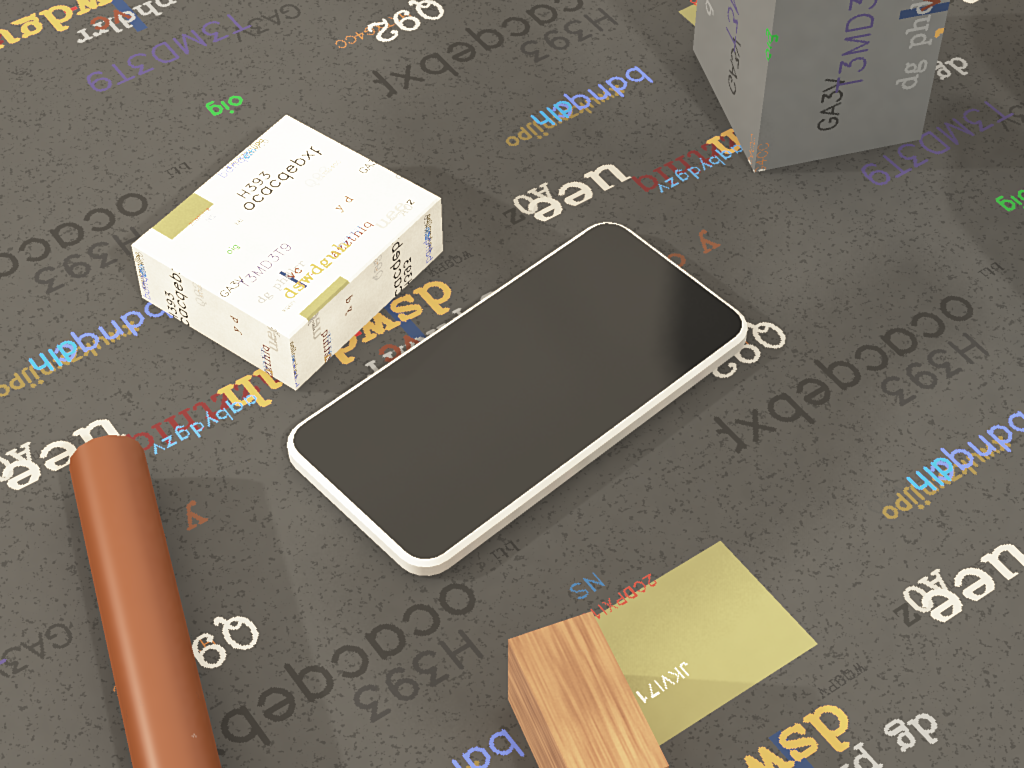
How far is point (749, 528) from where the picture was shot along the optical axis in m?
0.679

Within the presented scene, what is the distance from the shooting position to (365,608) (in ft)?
2.160

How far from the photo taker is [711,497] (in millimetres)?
687

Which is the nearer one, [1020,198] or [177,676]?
[177,676]

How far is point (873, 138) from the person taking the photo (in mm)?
788

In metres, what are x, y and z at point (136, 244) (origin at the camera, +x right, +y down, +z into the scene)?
(-0.132, -0.049, 0.721)

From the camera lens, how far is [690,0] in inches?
33.48

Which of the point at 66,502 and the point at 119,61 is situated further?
the point at 119,61

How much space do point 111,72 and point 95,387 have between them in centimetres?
16.4

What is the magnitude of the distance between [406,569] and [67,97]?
268mm

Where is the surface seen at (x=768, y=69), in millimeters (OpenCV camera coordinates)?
(93, -114, 745)

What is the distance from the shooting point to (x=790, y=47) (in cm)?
73.9

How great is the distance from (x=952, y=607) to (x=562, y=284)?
7.14 inches

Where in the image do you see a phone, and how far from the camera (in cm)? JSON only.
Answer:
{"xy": [514, 396], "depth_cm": 70.4}

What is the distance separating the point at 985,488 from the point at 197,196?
0.294 meters

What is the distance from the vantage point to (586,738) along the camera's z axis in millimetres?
589

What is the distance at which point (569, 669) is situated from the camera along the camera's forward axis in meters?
0.604

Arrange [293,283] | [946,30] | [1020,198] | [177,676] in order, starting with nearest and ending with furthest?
[177,676] → [293,283] → [1020,198] → [946,30]
